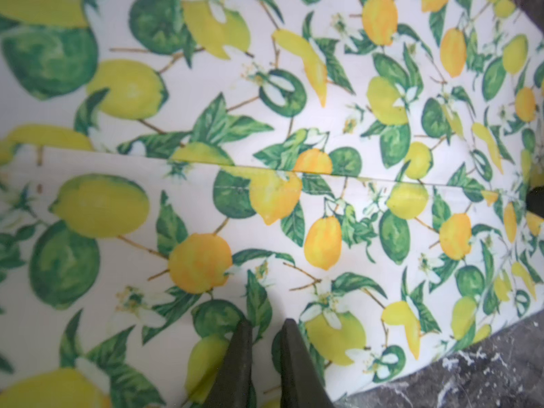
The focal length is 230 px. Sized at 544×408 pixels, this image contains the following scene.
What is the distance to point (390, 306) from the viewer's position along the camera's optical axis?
0.121m

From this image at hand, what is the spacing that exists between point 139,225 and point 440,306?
162mm

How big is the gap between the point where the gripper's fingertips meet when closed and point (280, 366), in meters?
0.015

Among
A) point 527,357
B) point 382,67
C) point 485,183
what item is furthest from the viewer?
point 527,357

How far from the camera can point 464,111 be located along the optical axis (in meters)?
0.146

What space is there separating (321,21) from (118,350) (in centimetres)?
14.7

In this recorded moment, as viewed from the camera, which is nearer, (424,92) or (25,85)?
(25,85)

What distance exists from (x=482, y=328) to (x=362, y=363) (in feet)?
0.343

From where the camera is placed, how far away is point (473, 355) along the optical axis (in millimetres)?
186

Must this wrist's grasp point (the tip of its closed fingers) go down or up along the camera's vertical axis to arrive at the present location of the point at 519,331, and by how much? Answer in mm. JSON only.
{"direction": "down", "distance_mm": 59}

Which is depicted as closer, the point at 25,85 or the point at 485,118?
the point at 25,85

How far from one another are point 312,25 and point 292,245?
91 millimetres

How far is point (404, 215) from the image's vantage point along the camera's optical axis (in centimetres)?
12.3

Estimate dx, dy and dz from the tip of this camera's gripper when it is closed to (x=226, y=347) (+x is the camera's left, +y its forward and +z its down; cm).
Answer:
(1.5, -0.4, 0.2)

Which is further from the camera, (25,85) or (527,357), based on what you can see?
(527,357)

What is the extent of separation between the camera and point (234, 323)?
0.091 meters

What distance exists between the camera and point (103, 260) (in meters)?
0.075

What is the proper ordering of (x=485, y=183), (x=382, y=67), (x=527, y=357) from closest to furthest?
(x=382, y=67)
(x=485, y=183)
(x=527, y=357)

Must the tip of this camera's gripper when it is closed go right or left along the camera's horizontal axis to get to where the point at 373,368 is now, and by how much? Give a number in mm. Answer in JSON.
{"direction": "right", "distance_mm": 54}

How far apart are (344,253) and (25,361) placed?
0.120 metres

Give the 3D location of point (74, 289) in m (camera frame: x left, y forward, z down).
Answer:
(0.064, 0.072, 0.026)

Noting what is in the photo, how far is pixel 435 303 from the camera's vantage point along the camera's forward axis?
0.134 metres

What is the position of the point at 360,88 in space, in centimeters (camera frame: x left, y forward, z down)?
(-4.2, 11.1, -5.2)

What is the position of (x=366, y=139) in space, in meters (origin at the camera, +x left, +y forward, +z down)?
(-0.046, 0.113, -0.030)

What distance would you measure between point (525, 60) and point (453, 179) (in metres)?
0.117

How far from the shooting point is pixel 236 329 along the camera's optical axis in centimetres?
8.7

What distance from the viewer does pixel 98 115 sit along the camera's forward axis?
2.90 inches
